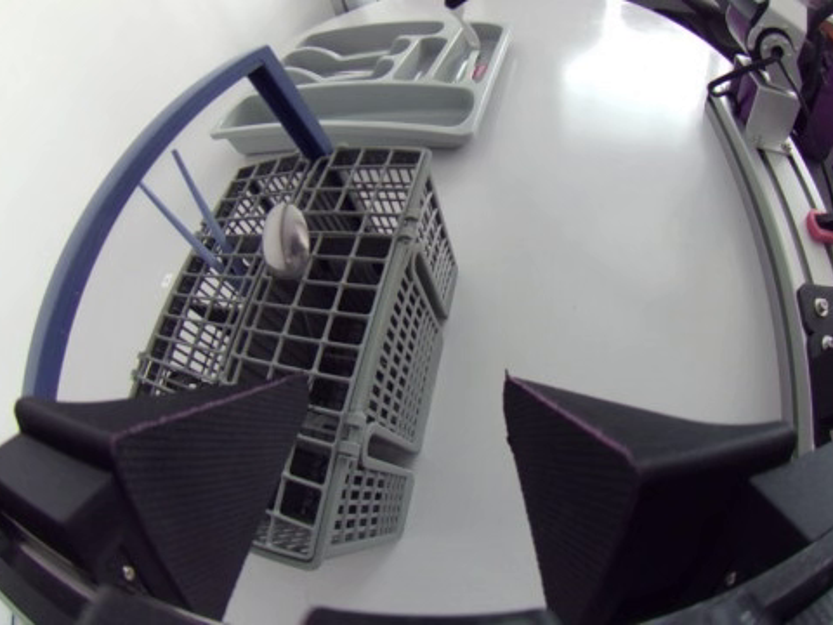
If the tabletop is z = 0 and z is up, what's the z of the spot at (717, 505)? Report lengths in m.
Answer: about 0.209 m
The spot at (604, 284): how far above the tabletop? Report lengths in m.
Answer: about 0.000 m
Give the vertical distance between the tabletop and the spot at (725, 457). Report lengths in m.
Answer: about 0.212 m
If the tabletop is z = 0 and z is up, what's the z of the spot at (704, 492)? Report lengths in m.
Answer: about 0.210 m
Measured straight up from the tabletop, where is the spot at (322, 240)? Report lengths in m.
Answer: about 0.120 m
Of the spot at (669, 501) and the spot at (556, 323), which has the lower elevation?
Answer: the spot at (556, 323)
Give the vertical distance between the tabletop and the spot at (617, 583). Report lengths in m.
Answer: about 0.201 m
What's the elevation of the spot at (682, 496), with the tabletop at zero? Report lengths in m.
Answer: about 0.210 m
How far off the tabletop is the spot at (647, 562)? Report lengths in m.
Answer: about 0.204 m
